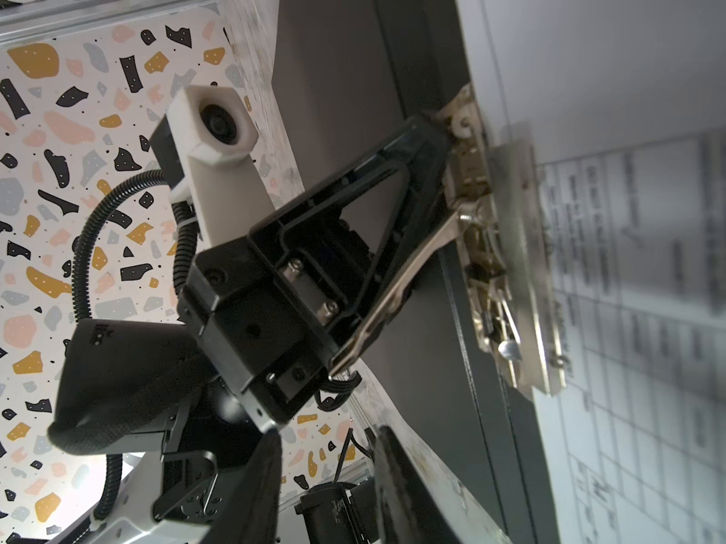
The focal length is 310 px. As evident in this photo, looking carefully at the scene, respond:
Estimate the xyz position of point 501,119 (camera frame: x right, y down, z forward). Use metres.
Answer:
(0.036, -0.038, 0.085)

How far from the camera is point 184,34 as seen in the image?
0.506 metres

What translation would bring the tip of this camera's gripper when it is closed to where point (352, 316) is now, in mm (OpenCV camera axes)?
(7, -34, 25)

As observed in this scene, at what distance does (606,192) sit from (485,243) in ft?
0.117

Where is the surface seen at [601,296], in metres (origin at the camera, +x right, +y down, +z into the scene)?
(0.056, 0.005, 0.079)

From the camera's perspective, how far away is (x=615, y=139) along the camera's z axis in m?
0.065

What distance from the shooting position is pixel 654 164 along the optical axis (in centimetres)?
6.2

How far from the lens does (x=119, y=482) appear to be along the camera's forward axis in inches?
8.38

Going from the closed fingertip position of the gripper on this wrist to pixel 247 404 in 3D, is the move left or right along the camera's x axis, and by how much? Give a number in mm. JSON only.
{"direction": "left", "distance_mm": 32}

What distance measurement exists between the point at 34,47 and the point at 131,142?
0.590 ft

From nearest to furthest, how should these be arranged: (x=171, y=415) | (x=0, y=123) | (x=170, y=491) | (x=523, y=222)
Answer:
(x=523, y=222) → (x=171, y=415) → (x=170, y=491) → (x=0, y=123)

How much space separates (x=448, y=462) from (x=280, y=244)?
0.183m

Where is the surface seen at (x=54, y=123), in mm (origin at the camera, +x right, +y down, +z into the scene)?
(-526, -239, 459)

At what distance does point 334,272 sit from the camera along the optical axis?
4.86 inches

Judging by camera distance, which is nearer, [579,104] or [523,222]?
[579,104]

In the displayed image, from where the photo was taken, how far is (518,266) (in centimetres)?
9.7

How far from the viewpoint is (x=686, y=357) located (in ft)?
0.225

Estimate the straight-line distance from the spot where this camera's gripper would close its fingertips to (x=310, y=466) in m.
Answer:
0.789

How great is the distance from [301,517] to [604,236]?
0.445 metres

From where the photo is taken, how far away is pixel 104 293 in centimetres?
53.5

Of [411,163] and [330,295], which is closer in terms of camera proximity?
[411,163]

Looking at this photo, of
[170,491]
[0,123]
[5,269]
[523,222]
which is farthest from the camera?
[5,269]

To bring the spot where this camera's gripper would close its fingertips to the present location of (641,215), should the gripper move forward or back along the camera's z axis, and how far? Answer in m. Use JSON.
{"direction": "back", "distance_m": 0.028}

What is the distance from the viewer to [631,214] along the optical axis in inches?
2.67

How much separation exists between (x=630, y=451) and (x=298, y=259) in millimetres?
112

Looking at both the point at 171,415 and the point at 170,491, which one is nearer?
the point at 171,415

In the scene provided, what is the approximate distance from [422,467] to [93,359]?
0.280m
